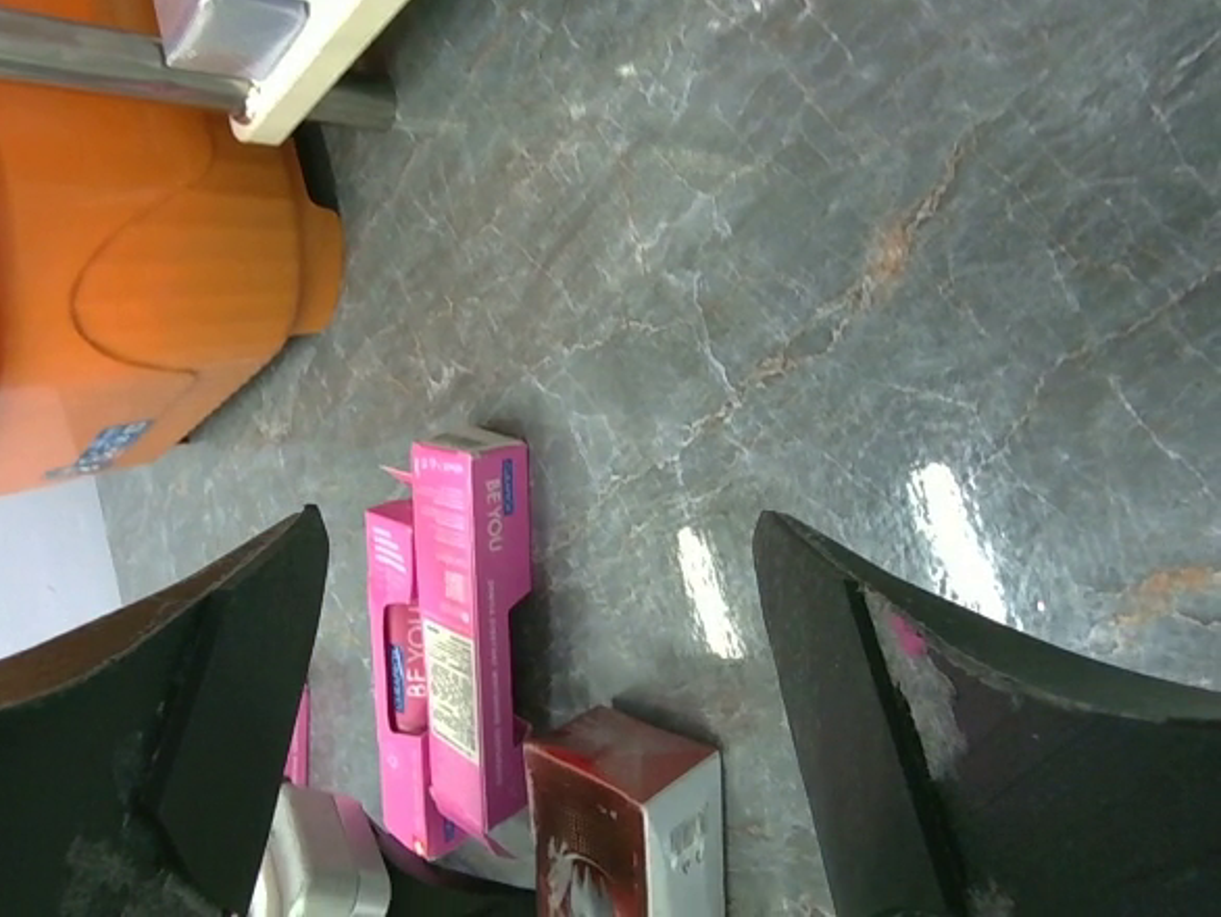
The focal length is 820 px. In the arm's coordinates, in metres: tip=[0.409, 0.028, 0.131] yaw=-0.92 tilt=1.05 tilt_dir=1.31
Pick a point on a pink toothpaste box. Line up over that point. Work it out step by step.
Pink toothpaste box: at (467, 474)
Where the gripper would land: (847, 458)
Error right in the image ≈ -0.134 m
Error up in the image ≈ -0.017 m
Image right, in the arm's axes = (cos(yaw), sin(yaw)) = (cos(-0.92), sin(-0.92)) = (0.606, -0.796)
Image up, in the arm's axes = (-sin(yaw), cos(yaw)) = (0.796, 0.606)
Move = error right × image right + error up × image up = -0.134 × (0.606, -0.796) + (-0.017) × (0.796, 0.606) = (-0.095, 0.096) m
Target = tip + move = (0.409, 0.028) + (-0.095, 0.096) = (0.314, 0.124) m
Length of the move = √((-0.095)² + 0.096²) = 0.135 m
Lined up already (within 0.02 m)? 0.135 ≥ 0.02, so no
